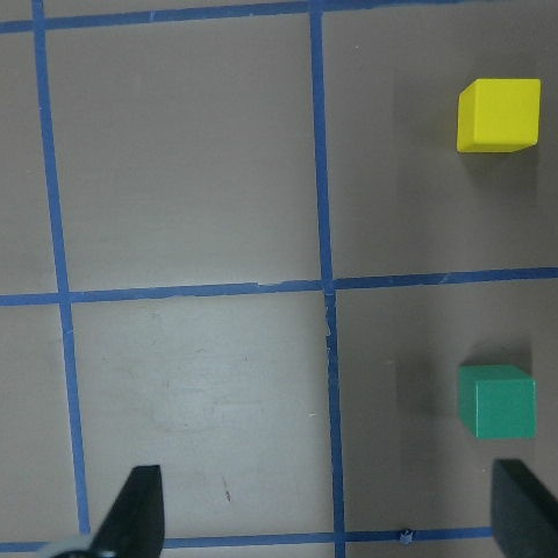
### If a printed copy of the photo were rotated by 180 degrees twice, where would the yellow block at pixel (499, 114) be, left or right?
right

### Would the yellow block at pixel (499, 114) have a smaller row number than the green block at pixel (498, 401) in an image array where row 0 is the top?
yes

